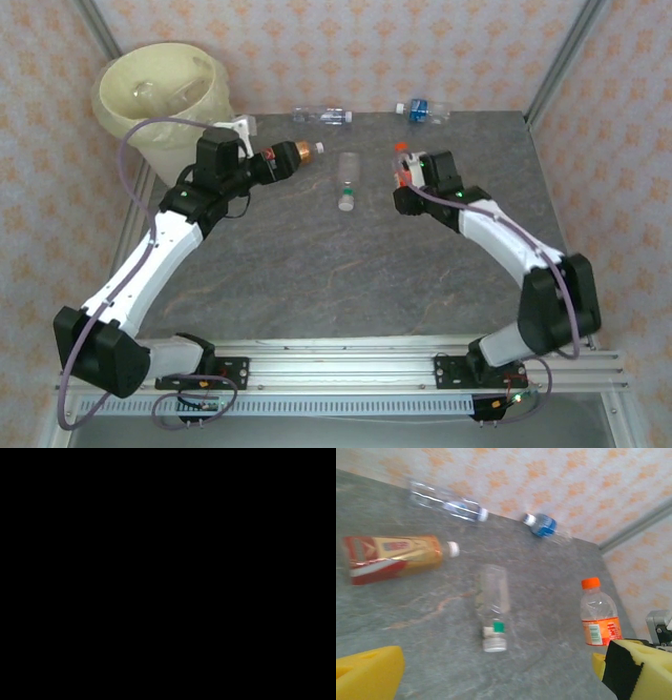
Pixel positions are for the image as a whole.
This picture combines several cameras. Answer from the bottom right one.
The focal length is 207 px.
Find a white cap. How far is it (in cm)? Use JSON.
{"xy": [494, 645], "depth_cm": 35.5}
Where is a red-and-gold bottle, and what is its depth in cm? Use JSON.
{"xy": [394, 555], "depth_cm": 31.1}
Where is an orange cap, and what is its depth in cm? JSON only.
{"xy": [591, 583], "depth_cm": 35.2}
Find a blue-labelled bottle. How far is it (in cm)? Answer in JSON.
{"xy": [541, 524], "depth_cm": 59.5}
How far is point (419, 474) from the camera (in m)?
0.45
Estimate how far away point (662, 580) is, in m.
0.67
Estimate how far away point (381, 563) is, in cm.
29.9
